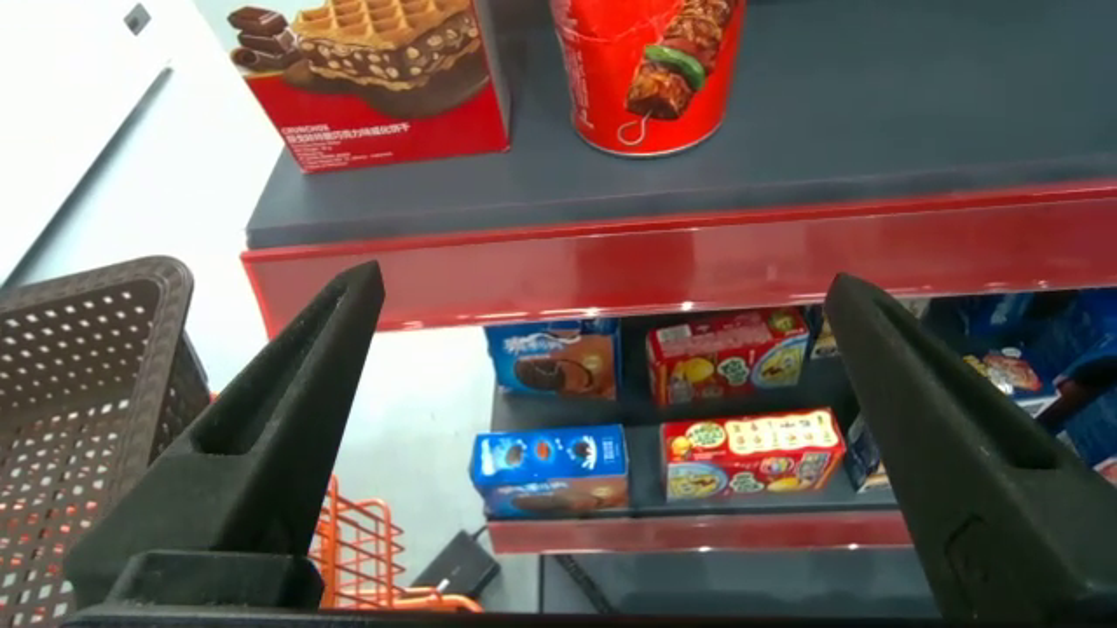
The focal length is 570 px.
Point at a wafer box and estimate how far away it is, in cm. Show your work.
Location: (370, 72)
Edges: (248, 86), (503, 86)
Size in pixels = 503 - 248 = 255 px
Actual size ≈ 10.2 cm
Distance from the camera = focal length × actual size / size in pixels = 570 × 10.2 / 255 = 22.8 cm
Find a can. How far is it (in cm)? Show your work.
Location: (650, 49)
Edges: (568, 78), (732, 78)
Size in pixels = 732 - 568 = 164 px
Actual size ≈ 6.4 cm
Distance from the camera = focal length × actual size / size in pixels = 570 × 6.4 / 164 = 22.2 cm
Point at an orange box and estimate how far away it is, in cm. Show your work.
Location: (770, 452)
Edges: (665, 462), (844, 446)
Size in pixels = √((844 - 665)² + (462 - 446)²) = 180 px
Actual size ≈ 15.3 cm
Distance from the camera = focal length × actual size / size in pixels = 570 × 15.3 / 180 = 48.5 cm
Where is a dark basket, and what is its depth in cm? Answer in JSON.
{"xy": [102, 375], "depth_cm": 36.1}
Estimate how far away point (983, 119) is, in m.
0.226
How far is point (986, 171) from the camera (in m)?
0.211
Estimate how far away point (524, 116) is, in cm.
26.3
